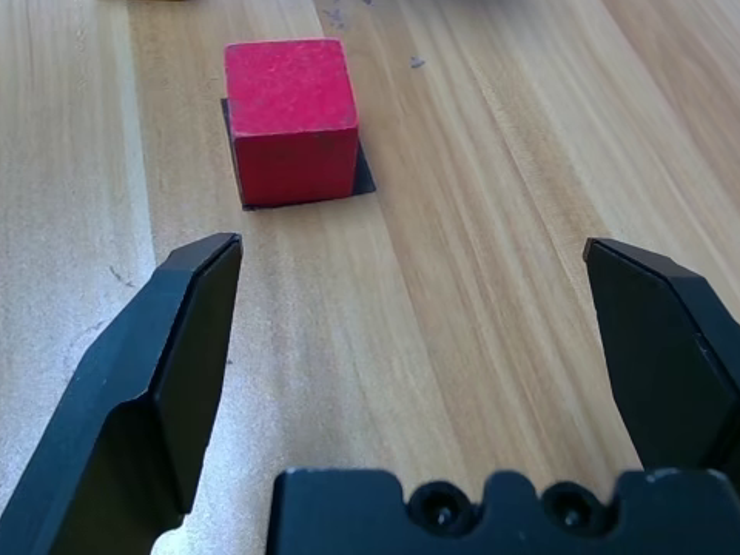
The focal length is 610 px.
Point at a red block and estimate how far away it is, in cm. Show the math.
Location: (290, 97)
Edges: (286, 41), (300, 201)
Apparent size = sqrt((300 - 286)^2 + (201 - 41)^2) = 161 px
Real size: about 5.4 cm
Distance from the camera = focal length * real size / apparent size = 610 * 5.4 / 161 = 20.5 cm
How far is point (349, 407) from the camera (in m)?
0.18
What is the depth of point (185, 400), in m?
0.09
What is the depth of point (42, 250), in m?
0.20
